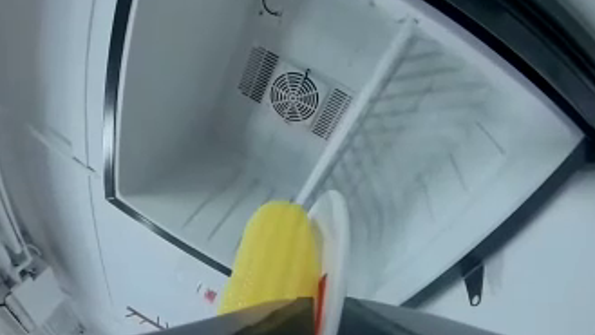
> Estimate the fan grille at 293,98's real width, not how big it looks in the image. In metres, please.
0.079 m
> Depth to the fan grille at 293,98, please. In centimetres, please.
44.0 cm
